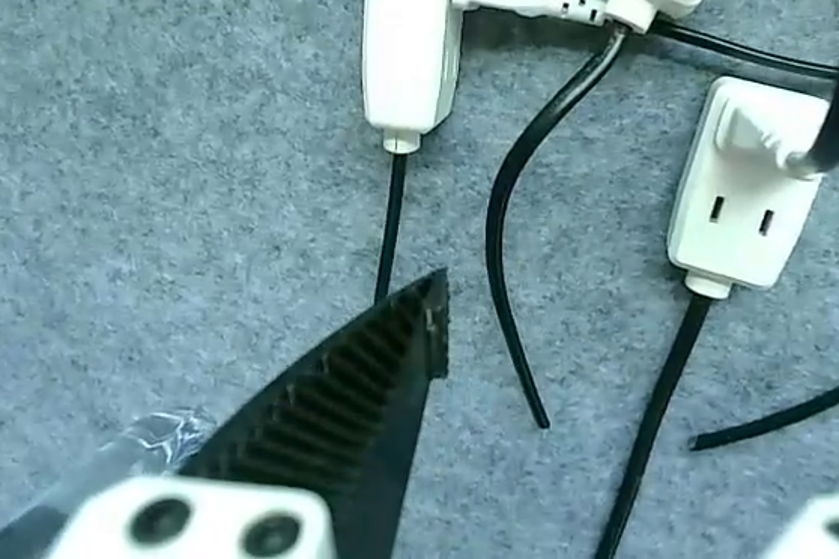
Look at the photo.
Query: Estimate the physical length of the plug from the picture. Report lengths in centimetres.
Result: about 5.4cm
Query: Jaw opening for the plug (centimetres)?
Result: about 3.0cm
